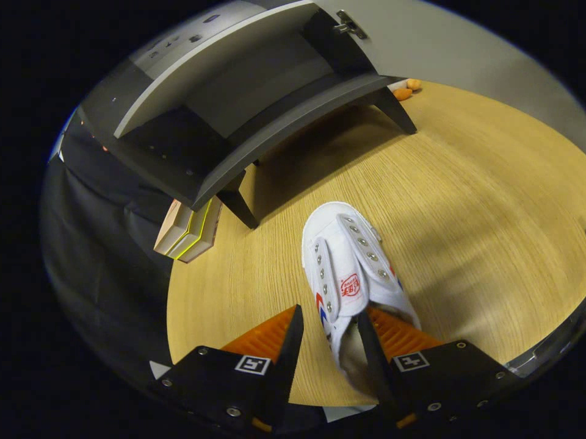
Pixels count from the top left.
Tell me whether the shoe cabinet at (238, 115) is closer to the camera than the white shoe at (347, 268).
no
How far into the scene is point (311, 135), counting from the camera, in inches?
16.3 inches from the camera.
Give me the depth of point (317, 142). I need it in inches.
14.9 inches or so.
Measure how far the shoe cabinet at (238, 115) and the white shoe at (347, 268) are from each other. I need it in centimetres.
~45.8 centimetres
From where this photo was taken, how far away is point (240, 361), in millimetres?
That's 65 millimetres.
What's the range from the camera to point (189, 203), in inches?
Looks like 11.4 inches.
